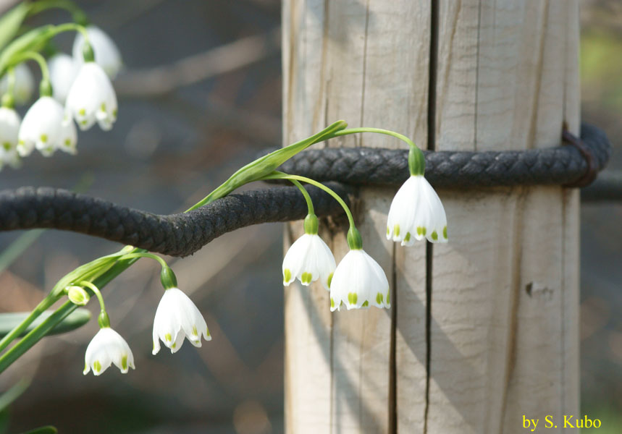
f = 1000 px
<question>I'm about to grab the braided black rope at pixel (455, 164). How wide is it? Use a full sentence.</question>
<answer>The braided black rope at pixel (455, 164) has a width of 1.0 centimetres.</answer>
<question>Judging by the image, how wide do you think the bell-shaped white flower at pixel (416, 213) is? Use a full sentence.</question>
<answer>Edge to edge, the bell-shaped white flower at pixel (416, 213) spans 1.4 centimetres.</answer>
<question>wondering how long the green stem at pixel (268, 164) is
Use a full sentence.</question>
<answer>The physical length of the green stem at pixel (268, 164) comes to roughly 4.7 centimetres.</answer>
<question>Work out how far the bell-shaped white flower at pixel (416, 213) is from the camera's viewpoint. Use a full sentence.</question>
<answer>Seen from the camera, the bell-shaped white flower at pixel (416, 213) lies at a depth of 24.1 centimetres.</answer>
